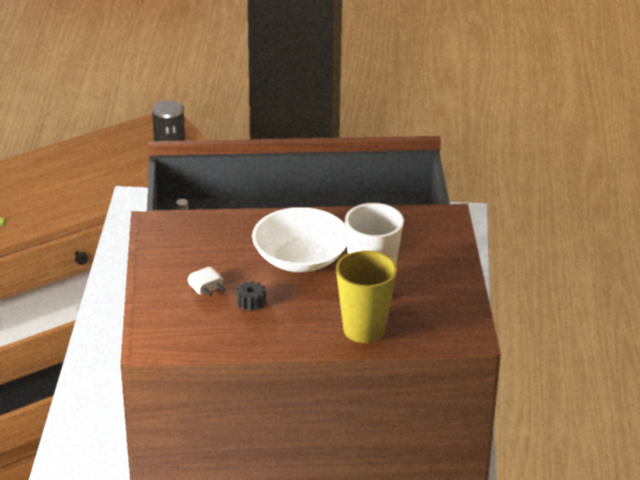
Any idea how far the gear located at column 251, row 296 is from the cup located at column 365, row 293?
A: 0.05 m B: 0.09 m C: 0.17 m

C

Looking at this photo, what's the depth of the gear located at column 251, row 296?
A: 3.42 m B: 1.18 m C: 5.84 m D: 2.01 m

D

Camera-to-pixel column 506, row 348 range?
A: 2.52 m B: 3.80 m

B

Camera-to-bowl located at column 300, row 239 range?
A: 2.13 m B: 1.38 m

A

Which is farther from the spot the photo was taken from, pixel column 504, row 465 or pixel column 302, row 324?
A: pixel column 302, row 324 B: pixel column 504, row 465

B

